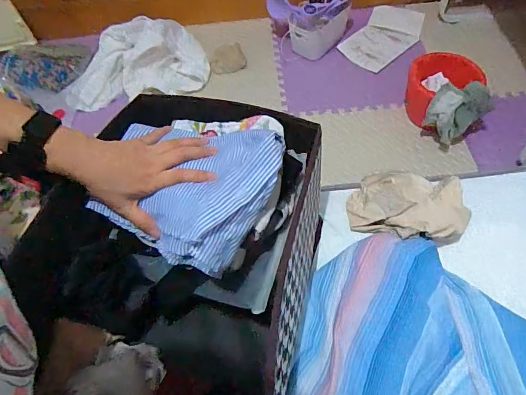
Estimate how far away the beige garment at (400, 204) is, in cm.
58.2
